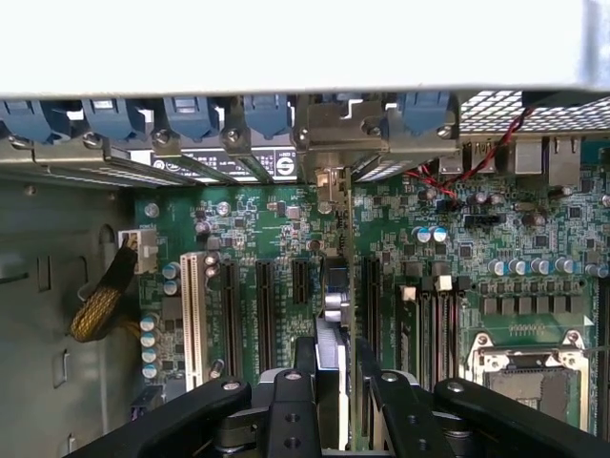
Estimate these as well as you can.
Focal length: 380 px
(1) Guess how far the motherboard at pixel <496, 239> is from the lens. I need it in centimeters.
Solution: 22.1 cm
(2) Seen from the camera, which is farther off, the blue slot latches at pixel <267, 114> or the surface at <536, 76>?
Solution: the blue slot latches at pixel <267, 114>
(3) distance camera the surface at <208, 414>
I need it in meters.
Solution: 0.090 m
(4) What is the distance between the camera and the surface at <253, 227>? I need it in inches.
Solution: 8.6 in
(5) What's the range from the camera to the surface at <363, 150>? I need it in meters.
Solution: 0.111 m
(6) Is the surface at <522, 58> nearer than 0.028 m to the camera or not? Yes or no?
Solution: no
